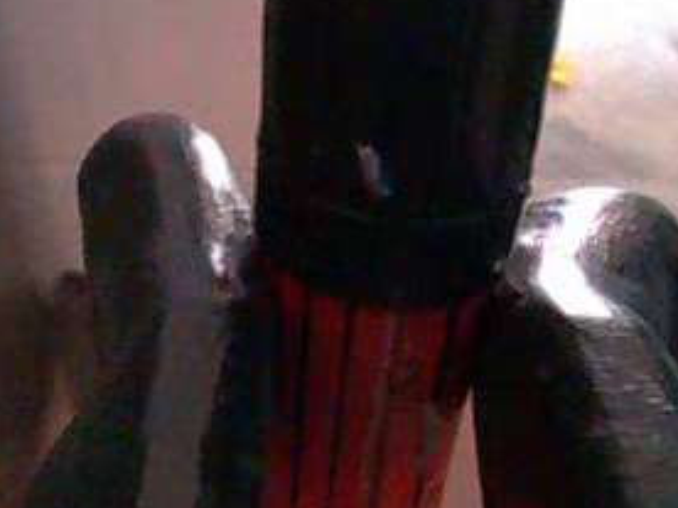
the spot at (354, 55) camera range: 7 centimeters
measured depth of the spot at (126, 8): 74 centimeters
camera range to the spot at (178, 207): 9 centimeters
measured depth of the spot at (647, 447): 7 centimeters
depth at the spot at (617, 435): 7 centimeters
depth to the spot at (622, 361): 7 centimeters
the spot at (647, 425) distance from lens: 7 centimeters
